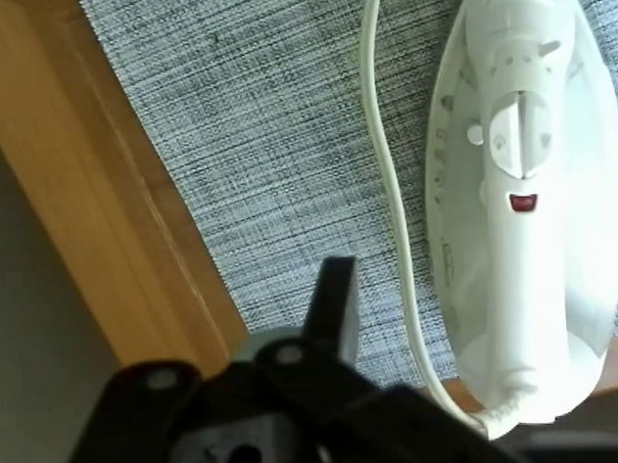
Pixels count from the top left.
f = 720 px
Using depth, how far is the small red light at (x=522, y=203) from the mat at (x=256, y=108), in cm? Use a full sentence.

The direct distance between the small red light at (x=522, y=203) and the mat at (x=256, y=108) works out to 20.5 cm.

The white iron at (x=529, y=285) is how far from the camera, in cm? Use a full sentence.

The white iron at (x=529, y=285) appears at a camera distance of 31.3 cm.

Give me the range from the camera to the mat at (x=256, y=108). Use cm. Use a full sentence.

The mat at (x=256, y=108) has a depth from the camera of 44.6 cm.

